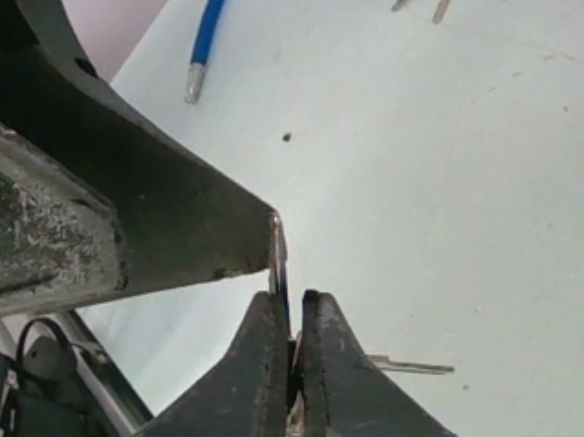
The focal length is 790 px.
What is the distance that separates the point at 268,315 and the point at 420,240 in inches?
12.09

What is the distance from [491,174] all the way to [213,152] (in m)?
0.22

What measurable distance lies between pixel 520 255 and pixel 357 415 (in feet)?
1.04

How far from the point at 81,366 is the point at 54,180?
434mm

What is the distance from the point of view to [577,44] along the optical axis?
41.6 centimetres

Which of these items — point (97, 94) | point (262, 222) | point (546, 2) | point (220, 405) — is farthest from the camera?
point (546, 2)

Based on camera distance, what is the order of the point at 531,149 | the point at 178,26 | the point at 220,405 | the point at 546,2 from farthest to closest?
the point at 178,26 > the point at 546,2 > the point at 531,149 > the point at 220,405

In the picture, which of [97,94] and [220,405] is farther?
[97,94]

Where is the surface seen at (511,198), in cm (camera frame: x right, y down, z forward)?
(11.3, -1.0, 40.4)

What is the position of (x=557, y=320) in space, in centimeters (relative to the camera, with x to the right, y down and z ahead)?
(12.3, 4.7, 36.3)

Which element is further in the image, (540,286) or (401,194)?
(401,194)

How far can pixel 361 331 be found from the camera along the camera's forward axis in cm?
42.6

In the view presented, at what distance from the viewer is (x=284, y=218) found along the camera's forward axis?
1.622 feet

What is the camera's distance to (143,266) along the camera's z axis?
186 mm

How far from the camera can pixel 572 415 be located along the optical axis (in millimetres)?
342

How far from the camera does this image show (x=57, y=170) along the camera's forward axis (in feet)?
0.43

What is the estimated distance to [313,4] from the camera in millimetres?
561

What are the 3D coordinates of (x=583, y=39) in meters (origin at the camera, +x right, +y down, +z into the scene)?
(0.154, -0.095, 0.415)

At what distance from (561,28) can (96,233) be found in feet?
1.20

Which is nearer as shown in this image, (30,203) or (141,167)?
(30,203)

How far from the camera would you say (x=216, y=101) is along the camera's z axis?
22.96 inches

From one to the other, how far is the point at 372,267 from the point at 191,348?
0.14m

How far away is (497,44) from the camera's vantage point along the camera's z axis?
448 millimetres
